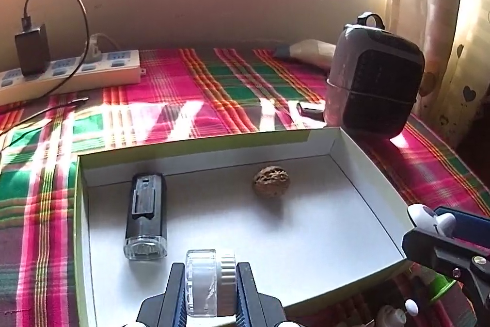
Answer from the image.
(1) If the walnut were stacked directly on top of the black flashlight, which way would the walnut have to shift sideways in the image: left or right?
Solution: left
(2) If I want to set a napkin beside the black flashlight on the side facing the white lid, which side of the black flashlight is that in the image, left or right?
Solution: right
(3) Taking x to grow rightward, would the offset dx = x_centre - x_object for the open green-and-white box at [364, 176] be positive or negative?
Solution: negative
(4) When a scanner sweeps this picture from top to bottom, does it reach the walnut later than the white lid?
Solution: no
(5) Turn the image upside down: which of the black flashlight or the white lid would now appear higher?
Solution: the white lid
